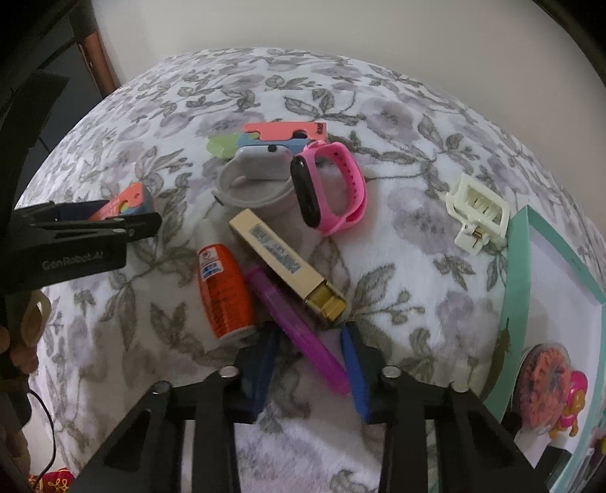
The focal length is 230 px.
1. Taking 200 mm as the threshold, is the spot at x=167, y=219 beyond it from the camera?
nope
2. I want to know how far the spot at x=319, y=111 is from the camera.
204 mm
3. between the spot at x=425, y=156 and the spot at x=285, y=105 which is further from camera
the spot at x=285, y=105
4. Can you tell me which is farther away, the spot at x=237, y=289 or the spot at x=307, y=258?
the spot at x=307, y=258
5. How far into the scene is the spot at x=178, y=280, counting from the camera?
137 mm
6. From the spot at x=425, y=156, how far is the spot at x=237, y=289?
199 mm
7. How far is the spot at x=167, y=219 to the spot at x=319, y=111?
181 mm
